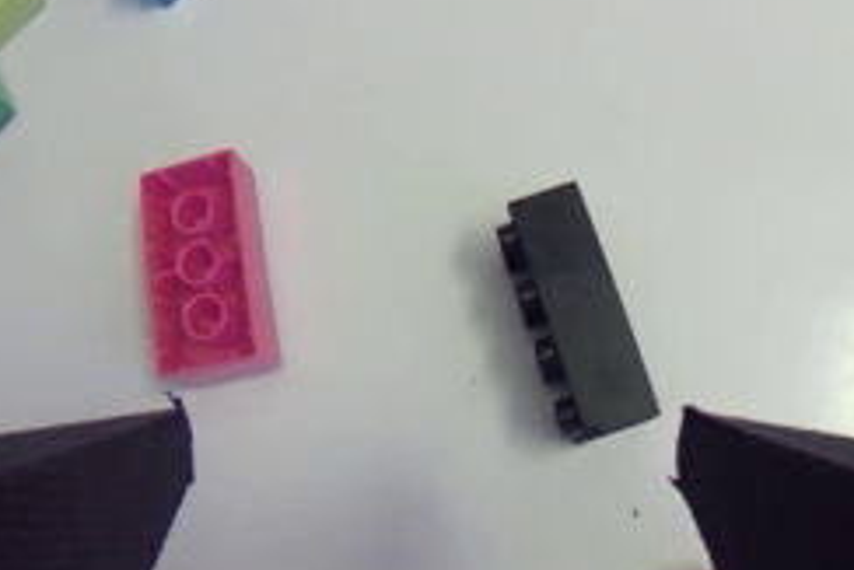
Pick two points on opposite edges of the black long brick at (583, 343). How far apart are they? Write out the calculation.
True size ≈ 6.2 cm
Endpoints: (533, 193), (613, 431)
Size in the image = √((613 - 533)² + (431 - 193)²) = 251 px
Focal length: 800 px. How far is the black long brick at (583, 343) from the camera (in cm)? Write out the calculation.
Distance = focal length × true size / size in the image = 800 × 6.2 / 251 = 19.8 cm
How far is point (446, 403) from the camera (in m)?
0.218
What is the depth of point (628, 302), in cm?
22.0
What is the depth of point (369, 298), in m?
0.230
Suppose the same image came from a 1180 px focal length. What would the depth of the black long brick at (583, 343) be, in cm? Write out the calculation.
Distance = focal length × true size / size in the image = 1180 × 6.2 / 251 = 29.1 cm
